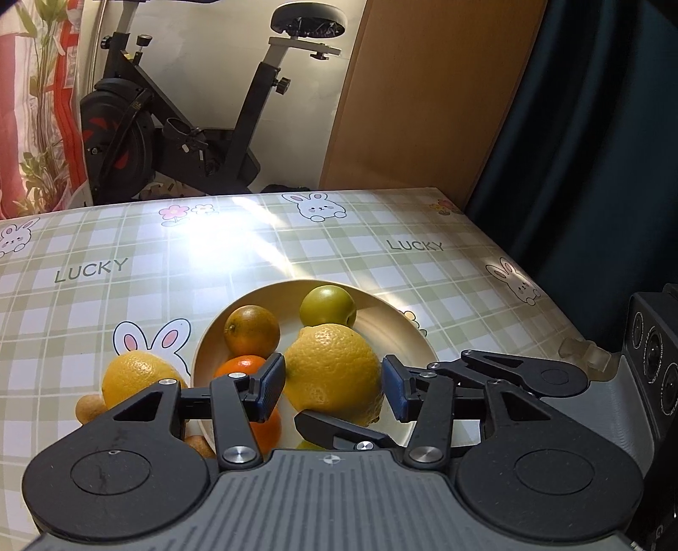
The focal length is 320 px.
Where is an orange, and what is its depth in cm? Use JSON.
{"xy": [250, 329], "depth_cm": 21.7}
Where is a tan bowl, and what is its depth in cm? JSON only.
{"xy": [384, 328], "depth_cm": 28.5}
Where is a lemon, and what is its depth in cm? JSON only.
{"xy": [132, 371], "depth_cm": 15.9}
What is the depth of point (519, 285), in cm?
40.9
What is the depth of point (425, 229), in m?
0.46
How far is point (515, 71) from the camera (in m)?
0.41
